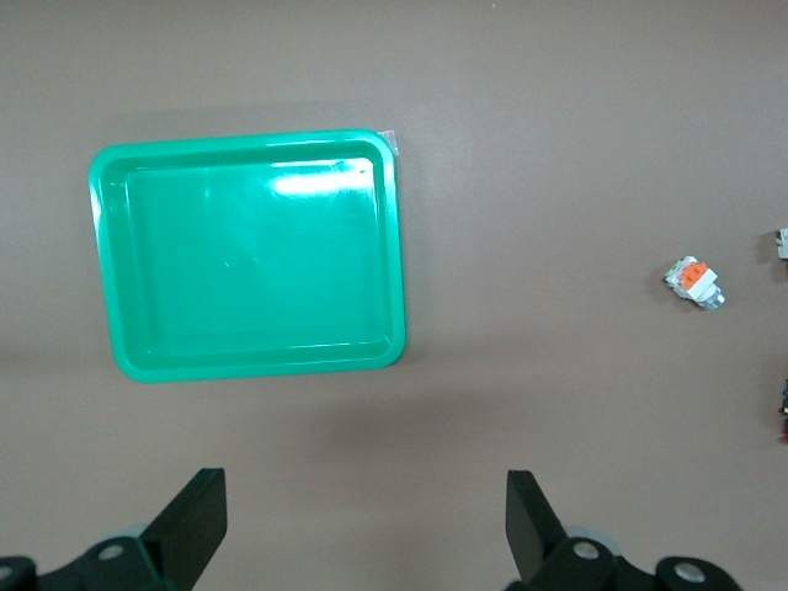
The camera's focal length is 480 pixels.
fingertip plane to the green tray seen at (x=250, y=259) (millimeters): 393
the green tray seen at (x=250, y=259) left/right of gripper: left
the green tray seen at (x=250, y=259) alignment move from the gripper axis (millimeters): 160 left, 76 up
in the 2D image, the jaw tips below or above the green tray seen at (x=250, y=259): below
